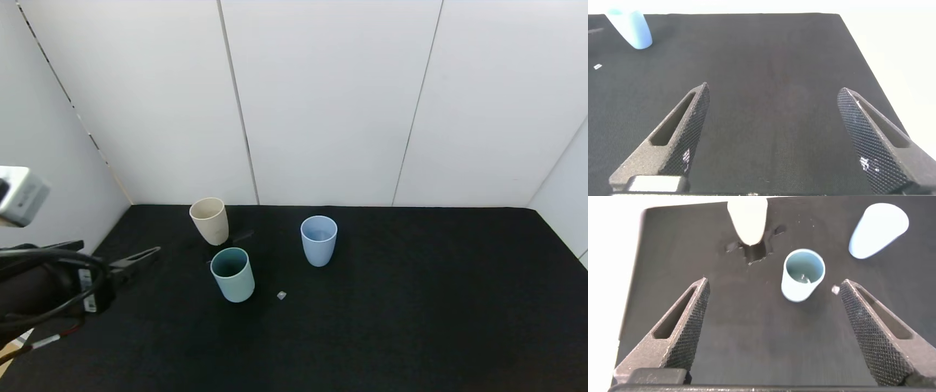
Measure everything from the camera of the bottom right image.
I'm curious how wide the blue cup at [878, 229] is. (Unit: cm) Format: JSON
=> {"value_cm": 7.7}
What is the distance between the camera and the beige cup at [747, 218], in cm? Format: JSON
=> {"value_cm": 36.9}
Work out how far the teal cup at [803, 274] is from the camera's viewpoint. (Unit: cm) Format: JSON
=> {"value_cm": 39.6}
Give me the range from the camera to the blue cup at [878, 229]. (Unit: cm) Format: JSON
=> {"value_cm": 32.4}
